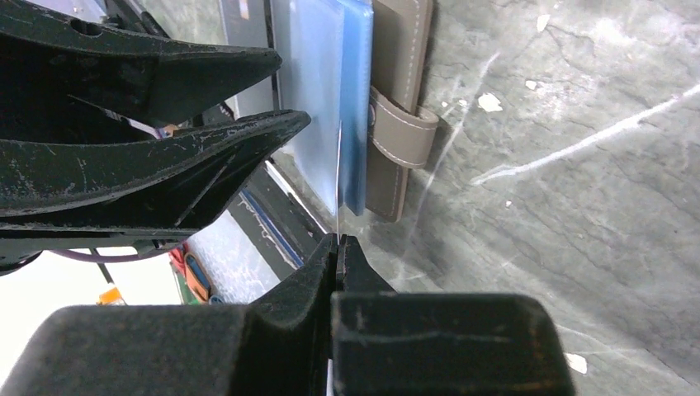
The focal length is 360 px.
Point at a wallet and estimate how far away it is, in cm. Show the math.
Pixel: (402, 123)
Opposite edges: (370, 109), (429, 111)
Size in pixels = sqrt((429 - 370)**2 + (111 - 109)**2) = 59 px
Actual size ~ 2.5 cm
Distance = focal length * actual size / size in pixels = 360 * 2.5 / 59 = 15.3 cm
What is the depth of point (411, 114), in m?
0.143
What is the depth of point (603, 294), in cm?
12.1
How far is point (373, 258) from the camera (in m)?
0.216
